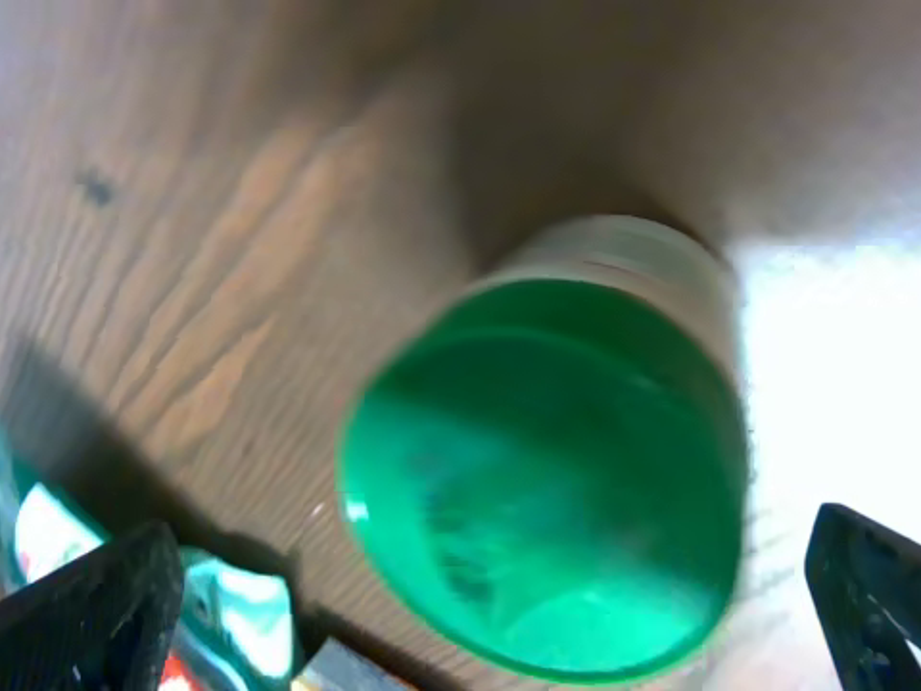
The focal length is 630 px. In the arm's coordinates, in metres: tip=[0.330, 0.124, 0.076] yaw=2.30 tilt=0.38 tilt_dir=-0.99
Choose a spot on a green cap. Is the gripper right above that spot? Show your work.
Green cap: at (543, 478)
Where the gripper would land: (480, 571)
Gap right in the picture ≈ 0.009 m
Gap up in the picture ≈ 0.019 m
Picture right, in the arm's axes = (cos(yaw), sin(yaw)) = (cos(2.30), sin(2.30)) = (-0.666, 0.746)
Picture up, in the arm's axes = (-sin(yaw), cos(yaw)) = (-0.746, -0.666)
Move = gap right × picture right + gap up × picture up = 0.009 × (-0.666, 0.746) + 0.019 × (-0.746, -0.666) = (-0.020, -0.006) m
New position = tip + move = (0.330, 0.124) + (-0.020, -0.006) = (0.310, 0.118) m
Distance to move = √((-0.020)² + (-0.006)²) = 0.021 m
Lined up (within 0.02 m)? 0.021 ≥ 0.02, so no
